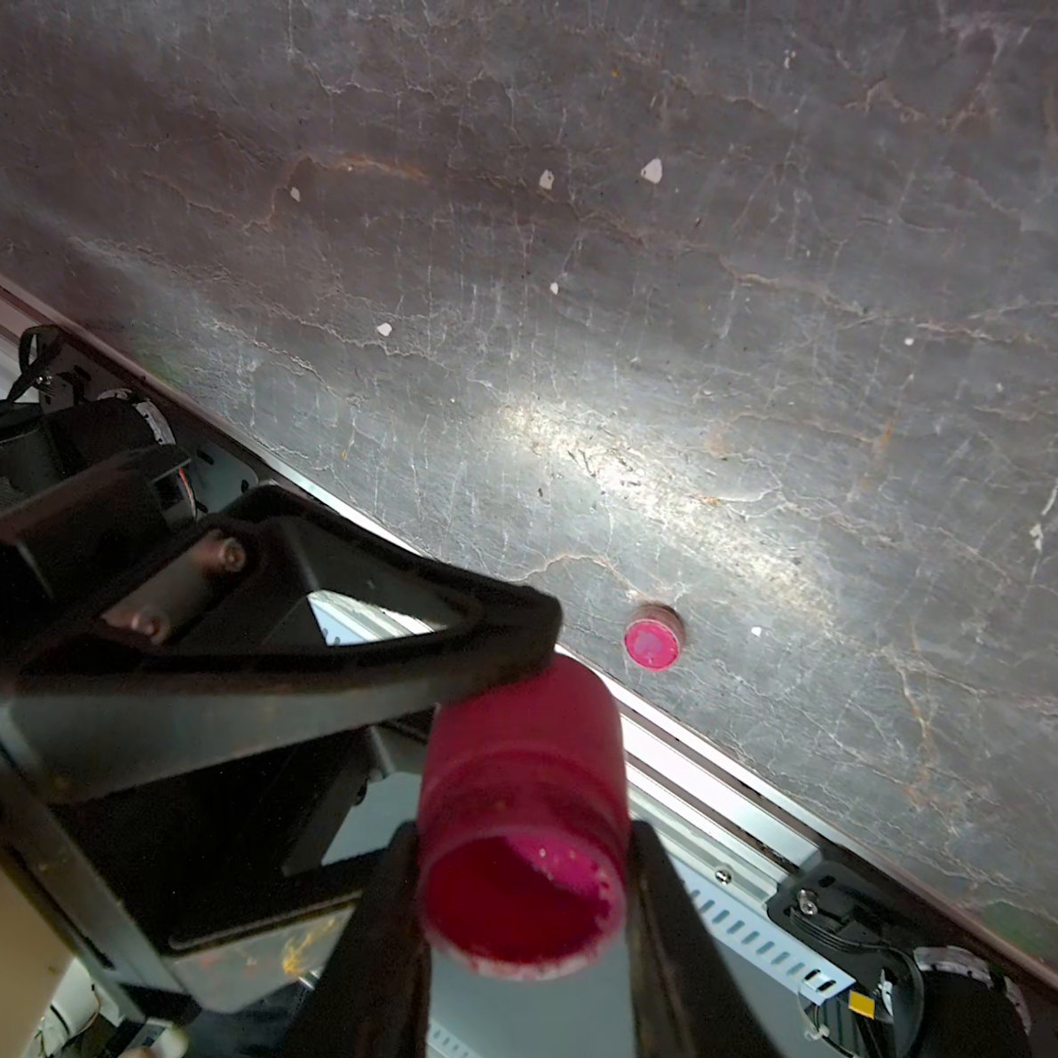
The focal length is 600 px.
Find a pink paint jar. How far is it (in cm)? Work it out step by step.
Location: (525, 785)
Edges: (418, 817), (628, 817)
Apparent size = 628 − 418 = 210 px
Actual size ≈ 2.9 cm
Depth = focal length × actual size / apparent size = 600 × 2.9 / 210 = 8.3 cm
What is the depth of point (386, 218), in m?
0.31
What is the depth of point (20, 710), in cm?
8.5
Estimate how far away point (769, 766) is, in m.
0.35
